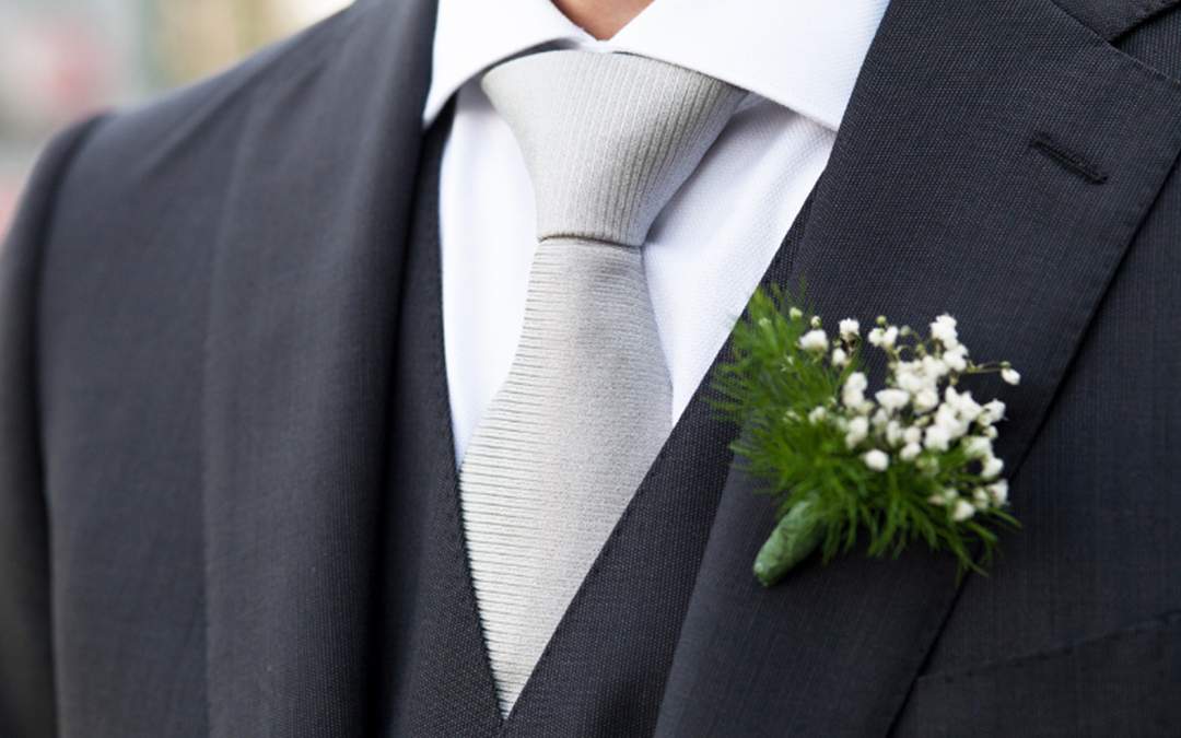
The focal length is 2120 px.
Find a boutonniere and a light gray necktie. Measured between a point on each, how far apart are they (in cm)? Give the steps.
Boutonniere: pixel (864, 438), depth ≈ 49.0 cm
Light gray necktie: pixel (577, 335), depth ≈ 57.0 cm
Gap in the image plane ≈ 7.1 cm
Depth gap = 57.0 − 49.0 = 8.0 cm
Straight-line distance = √(gap in the image plane² + depth gap²) = √(7.1² + 8.0²) = 10.7 cm
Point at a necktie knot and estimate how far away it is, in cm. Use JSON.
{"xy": [607, 136], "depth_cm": 57.5}
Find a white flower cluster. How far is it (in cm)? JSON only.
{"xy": [918, 408], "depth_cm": 49.0}
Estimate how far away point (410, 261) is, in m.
0.616
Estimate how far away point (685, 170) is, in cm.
58.2
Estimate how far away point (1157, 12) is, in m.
0.536
